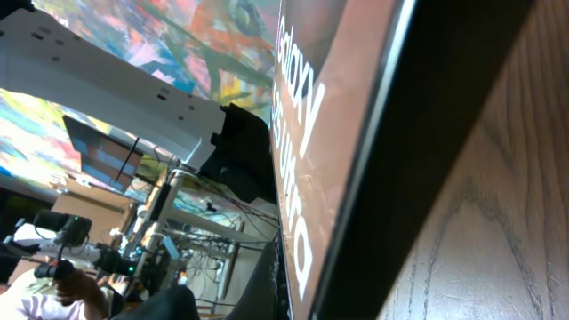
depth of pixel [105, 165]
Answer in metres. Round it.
~1.84 m
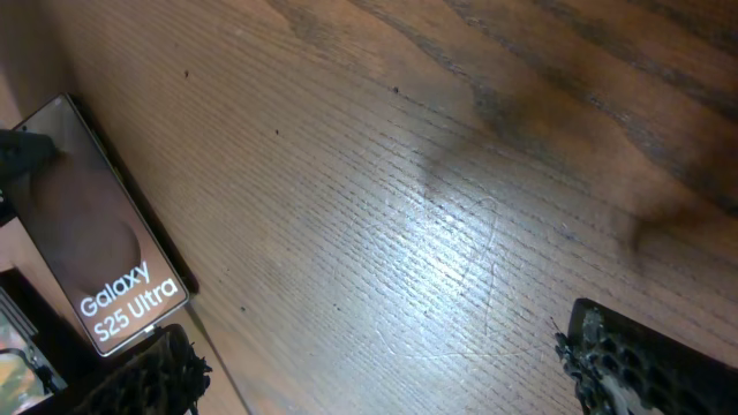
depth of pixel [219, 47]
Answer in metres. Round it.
~0.17 m
